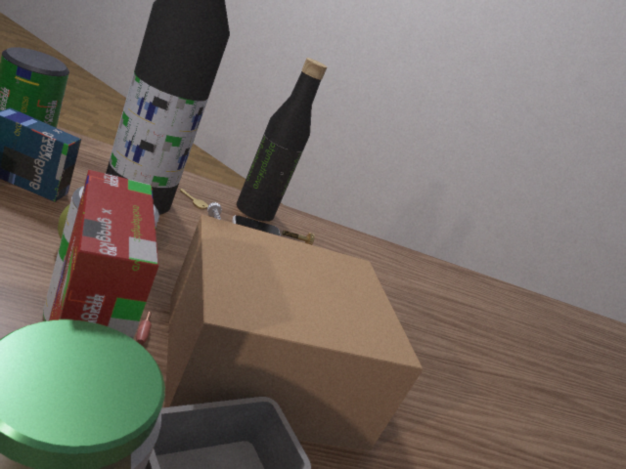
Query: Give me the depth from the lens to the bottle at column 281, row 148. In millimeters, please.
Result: About 747 millimeters.
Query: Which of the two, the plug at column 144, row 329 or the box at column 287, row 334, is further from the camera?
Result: The plug.
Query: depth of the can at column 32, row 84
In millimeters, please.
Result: About 646 millimeters.
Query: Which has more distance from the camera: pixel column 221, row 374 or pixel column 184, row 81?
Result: Pixel column 184, row 81.
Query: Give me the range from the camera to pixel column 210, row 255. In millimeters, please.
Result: About 463 millimeters.
